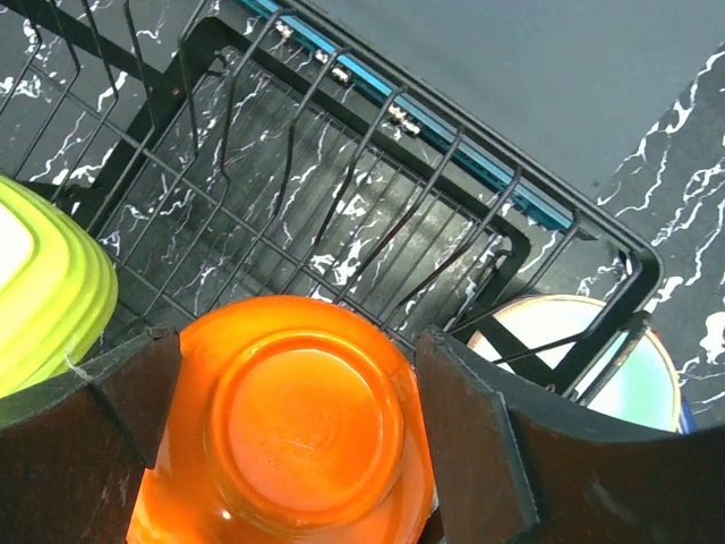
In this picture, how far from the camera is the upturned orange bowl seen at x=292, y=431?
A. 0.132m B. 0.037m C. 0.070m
A
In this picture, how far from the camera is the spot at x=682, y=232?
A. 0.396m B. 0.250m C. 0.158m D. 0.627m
A
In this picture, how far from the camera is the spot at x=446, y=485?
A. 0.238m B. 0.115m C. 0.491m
B
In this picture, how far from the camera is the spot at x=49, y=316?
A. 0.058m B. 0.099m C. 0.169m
C
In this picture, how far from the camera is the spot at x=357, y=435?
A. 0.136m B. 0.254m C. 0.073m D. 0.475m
A
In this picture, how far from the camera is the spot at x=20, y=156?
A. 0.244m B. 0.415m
B
